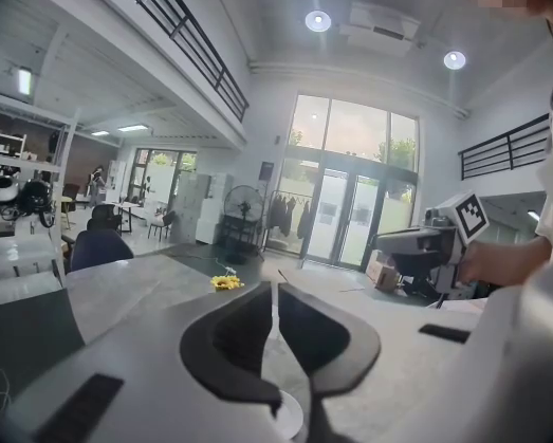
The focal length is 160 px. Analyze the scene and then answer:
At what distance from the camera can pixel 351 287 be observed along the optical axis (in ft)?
8.889

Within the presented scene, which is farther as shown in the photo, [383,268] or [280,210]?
[280,210]

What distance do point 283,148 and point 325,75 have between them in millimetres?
2381

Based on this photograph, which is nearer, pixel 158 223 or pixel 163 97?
pixel 163 97

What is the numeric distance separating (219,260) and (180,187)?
2373mm

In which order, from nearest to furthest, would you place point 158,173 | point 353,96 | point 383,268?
point 383,268 < point 353,96 < point 158,173

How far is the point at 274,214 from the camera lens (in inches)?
148.98

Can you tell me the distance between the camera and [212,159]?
3.927 meters

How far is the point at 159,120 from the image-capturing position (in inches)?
109.88

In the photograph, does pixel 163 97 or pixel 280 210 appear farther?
pixel 280 210

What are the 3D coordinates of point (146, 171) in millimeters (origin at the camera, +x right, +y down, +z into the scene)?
(-4515, -1623, 4369)

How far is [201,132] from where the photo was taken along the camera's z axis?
3612mm

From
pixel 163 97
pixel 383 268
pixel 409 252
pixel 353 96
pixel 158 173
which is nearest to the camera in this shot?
pixel 409 252

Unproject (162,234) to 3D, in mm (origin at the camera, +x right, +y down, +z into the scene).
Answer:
(-3169, 418, 3861)

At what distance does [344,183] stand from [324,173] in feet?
1.819

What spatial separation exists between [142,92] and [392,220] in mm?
5969

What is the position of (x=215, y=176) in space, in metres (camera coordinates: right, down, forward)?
(-1.541, -1.124, 3.699)

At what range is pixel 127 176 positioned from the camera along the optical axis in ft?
14.115

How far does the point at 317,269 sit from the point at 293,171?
2.388 meters

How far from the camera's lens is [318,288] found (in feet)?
8.347

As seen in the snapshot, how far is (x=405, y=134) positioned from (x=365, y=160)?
1.536 metres

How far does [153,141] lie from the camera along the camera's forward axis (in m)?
4.186

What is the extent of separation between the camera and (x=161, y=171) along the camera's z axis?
4.270m
